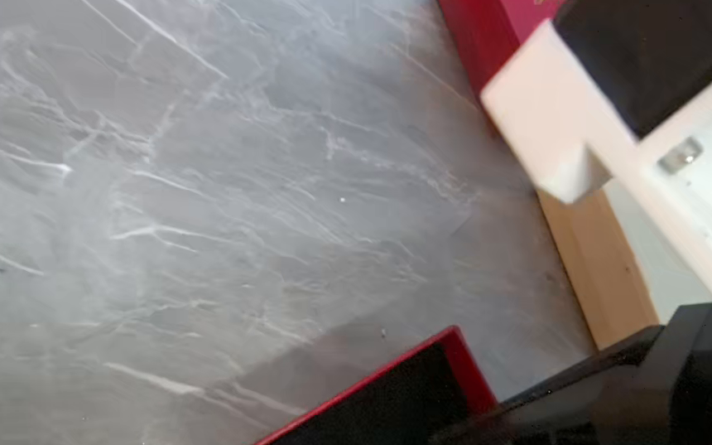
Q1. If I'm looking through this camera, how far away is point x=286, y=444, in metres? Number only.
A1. 0.162

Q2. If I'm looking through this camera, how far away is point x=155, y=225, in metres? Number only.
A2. 0.199

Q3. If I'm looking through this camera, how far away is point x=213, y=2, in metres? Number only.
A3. 0.245

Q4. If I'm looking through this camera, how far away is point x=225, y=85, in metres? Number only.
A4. 0.231

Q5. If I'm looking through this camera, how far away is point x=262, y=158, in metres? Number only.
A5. 0.223

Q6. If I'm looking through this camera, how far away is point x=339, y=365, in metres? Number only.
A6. 0.199

